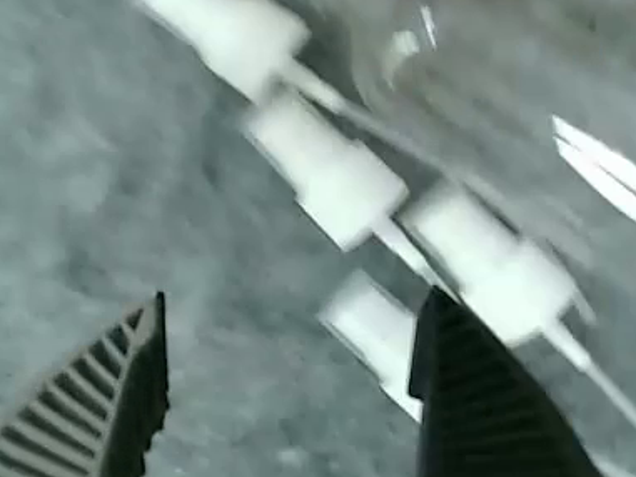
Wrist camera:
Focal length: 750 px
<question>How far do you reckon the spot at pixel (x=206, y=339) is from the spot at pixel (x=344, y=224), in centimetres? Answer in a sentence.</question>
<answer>In the real scene, the spot at pixel (x=206, y=339) and the spot at pixel (x=344, y=224) are separated by 5.0 centimeters, point to point.</answer>
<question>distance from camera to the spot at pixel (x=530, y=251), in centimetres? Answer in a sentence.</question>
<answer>Measured from the camera, the spot at pixel (x=530, y=251) is 19.0 centimeters away.</answer>
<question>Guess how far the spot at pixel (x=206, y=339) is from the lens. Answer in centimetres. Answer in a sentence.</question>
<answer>The distance between the lens and the spot at pixel (x=206, y=339) is 20.0 centimeters.</answer>
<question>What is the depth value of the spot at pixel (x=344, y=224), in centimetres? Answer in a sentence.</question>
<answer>Relative to the camera, the spot at pixel (x=344, y=224) sits at a depth of 18.3 centimeters.</answer>
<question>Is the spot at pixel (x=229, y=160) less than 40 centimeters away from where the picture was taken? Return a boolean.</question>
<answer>True</answer>
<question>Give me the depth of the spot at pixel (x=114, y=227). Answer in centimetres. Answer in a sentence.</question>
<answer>Seen from the camera, the spot at pixel (x=114, y=227) lies at a depth of 19.9 centimeters.</answer>
